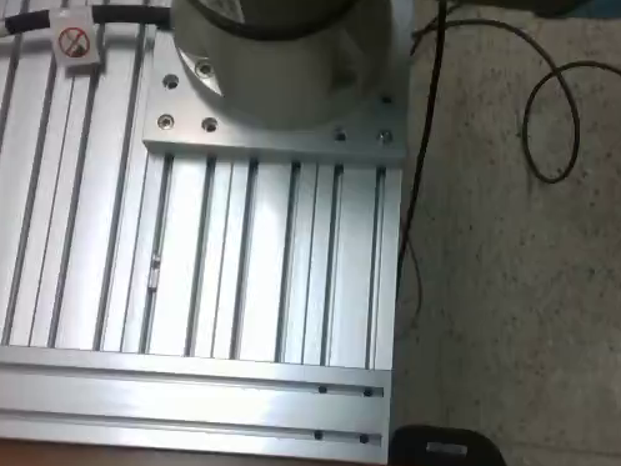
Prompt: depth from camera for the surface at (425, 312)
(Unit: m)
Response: 1.310 m, roughly.

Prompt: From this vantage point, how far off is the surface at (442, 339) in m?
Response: I'd say 1.296 m.

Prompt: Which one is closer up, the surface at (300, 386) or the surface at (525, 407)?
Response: The surface at (300, 386), by the look of it.

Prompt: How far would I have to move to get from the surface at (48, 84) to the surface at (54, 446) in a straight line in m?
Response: Estimated: 0.259 m.

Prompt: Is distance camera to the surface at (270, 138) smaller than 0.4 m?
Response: no

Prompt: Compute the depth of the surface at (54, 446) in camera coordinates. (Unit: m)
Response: It's about 0.547 m away.

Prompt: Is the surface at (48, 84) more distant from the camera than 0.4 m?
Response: yes

